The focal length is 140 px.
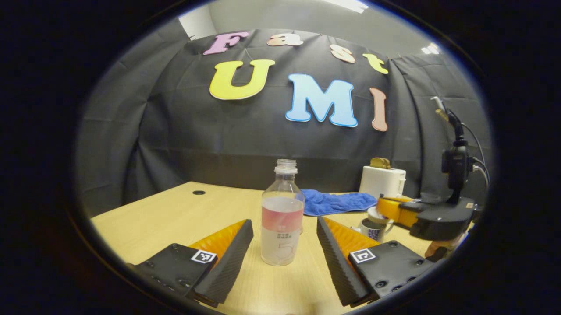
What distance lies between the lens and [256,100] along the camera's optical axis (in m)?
0.662

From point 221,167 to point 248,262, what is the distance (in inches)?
22.40

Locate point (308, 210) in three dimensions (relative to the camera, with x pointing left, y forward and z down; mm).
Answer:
(-94, 452, 200)

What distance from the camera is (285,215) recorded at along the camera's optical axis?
0.181 metres

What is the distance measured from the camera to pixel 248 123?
0.667 m

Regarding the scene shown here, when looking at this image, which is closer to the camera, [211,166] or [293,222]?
[293,222]

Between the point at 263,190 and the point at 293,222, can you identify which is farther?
the point at 263,190

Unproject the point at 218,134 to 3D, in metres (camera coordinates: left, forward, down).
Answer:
(0.326, 0.665, -0.151)

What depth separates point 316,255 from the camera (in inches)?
8.64

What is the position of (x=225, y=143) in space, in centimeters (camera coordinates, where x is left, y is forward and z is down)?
(28.6, 66.9, -9.5)

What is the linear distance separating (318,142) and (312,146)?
40 mm

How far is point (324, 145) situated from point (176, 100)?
96.5cm

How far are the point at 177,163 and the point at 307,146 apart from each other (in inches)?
29.40

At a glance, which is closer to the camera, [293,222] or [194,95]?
[293,222]

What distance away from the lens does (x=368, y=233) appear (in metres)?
0.199

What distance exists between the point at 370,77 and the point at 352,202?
93.6cm

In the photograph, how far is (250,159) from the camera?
2.221ft

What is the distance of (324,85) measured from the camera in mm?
665

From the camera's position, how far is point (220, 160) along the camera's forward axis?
0.674 metres

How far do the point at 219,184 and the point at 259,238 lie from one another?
48.5 cm

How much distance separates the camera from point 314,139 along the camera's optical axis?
0.679 metres
